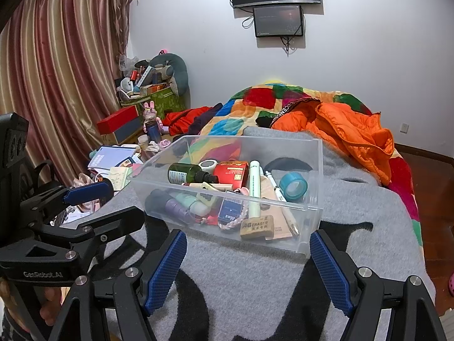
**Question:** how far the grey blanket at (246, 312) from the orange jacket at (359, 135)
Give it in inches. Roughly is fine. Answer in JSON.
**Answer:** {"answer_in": 20}

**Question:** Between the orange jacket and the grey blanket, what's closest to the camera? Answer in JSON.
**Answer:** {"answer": "grey blanket"}

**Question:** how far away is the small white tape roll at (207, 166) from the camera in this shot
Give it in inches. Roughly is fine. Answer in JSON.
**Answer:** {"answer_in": 13}

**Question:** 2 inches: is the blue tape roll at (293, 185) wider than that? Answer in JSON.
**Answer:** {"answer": false}

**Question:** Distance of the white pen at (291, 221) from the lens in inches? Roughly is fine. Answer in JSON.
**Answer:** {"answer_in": 7}

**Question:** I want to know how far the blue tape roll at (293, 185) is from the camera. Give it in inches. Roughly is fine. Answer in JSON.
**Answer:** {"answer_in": 10}

